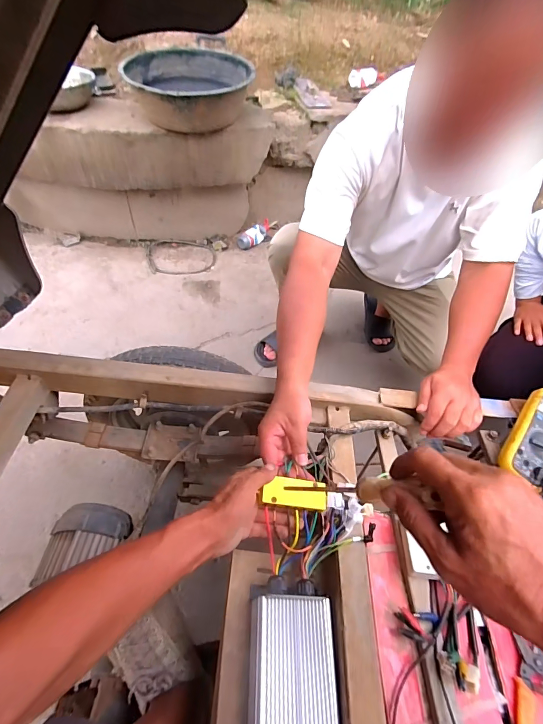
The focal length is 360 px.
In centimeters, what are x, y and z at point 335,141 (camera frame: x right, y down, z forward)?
(12.6, -43.2, 71.4)

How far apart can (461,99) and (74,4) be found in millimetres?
555

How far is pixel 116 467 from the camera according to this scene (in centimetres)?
102.7

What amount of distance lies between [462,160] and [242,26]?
1.573 meters

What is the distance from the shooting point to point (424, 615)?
0.470 meters

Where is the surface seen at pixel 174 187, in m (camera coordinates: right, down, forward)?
(-0.391, -0.702, 1.465)

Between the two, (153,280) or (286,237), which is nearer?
(286,237)

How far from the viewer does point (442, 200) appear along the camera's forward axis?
76.5 cm

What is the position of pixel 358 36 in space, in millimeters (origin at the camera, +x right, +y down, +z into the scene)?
(429, -1609, 1795)

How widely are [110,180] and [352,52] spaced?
1.349 metres

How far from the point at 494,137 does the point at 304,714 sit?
0.868m

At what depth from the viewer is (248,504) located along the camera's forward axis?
44.8 centimetres

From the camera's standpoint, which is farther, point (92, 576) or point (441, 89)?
point (441, 89)

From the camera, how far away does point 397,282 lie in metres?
0.974

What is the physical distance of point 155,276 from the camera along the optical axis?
1.520m

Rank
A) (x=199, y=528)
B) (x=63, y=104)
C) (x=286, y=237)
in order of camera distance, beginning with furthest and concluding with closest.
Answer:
(x=63, y=104)
(x=286, y=237)
(x=199, y=528)

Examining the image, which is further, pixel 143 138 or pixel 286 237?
pixel 143 138

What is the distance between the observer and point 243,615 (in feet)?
1.545

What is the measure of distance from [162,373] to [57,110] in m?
1.179

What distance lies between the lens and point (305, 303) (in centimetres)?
63.7

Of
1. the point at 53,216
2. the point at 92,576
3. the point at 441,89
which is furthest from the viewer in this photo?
the point at 53,216

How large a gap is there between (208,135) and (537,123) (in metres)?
1.058

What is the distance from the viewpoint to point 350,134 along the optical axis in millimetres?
696
